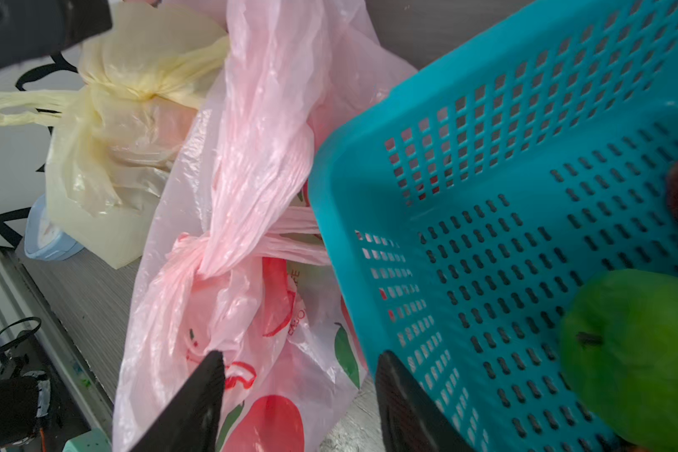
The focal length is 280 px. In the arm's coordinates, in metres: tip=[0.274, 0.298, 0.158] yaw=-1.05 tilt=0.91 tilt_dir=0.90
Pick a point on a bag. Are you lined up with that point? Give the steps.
Bag: at (150, 65)
Spot straight below the gripper: (388, 337)
Gap right in the picture ≈ -0.161 m
Gap up in the picture ≈ 0.201 m
Picture right, in the arm's axes = (cos(yaw), sin(yaw)) = (cos(-1.05), sin(-1.05)) = (0.498, -0.867)
Picture up, in the arm's axes = (-sin(yaw), cos(yaw)) = (0.867, 0.498)
Move = gap right * picture right + gap up * picture up = -0.161 * (0.498, -0.867) + 0.201 * (0.867, 0.498) = (0.094, 0.240) m
Goal = tip + move = (0.274, 0.298) + (0.094, 0.240) = (0.368, 0.538) m
Length of the move = sqrt(0.094^2 + 0.240^2) = 0.258 m
Lined up (within 0.02 m)? 0.258 >= 0.02, so no
